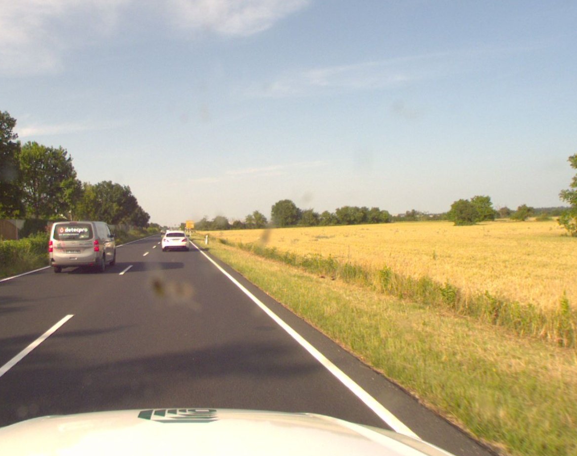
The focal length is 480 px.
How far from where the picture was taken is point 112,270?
681 inches

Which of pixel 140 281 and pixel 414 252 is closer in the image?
pixel 140 281

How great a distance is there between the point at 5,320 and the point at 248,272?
9.08 metres

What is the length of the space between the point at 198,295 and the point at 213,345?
473cm

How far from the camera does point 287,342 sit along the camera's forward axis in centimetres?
662

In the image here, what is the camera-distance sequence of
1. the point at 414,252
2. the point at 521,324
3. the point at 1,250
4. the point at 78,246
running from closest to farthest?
the point at 521,324 → the point at 78,246 → the point at 1,250 → the point at 414,252

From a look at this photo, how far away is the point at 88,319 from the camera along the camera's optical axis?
25.4ft

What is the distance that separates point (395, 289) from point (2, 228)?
152 ft

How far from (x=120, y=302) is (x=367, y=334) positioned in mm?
5298

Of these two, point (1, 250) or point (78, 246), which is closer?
point (78, 246)

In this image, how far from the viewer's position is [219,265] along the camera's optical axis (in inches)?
773

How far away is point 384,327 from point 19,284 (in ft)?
33.8

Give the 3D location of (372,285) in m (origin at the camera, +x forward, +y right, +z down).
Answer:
(17.78, 2.61, 1.98)

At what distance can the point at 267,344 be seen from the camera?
20.8ft

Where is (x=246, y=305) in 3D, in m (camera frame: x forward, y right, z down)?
(9.57, -0.93, 1.51)

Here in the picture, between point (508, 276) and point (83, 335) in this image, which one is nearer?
point (83, 335)

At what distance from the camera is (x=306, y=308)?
880cm

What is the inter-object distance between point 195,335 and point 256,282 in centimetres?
676

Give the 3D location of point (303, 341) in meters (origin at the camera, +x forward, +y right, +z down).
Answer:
(6.69, 0.11, 1.50)

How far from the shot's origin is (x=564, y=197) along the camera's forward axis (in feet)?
151

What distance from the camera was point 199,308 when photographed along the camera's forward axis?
9.15 meters

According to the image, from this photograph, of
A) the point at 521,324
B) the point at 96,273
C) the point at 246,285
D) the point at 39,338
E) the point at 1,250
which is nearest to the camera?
the point at 39,338

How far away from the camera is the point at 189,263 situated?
21061mm
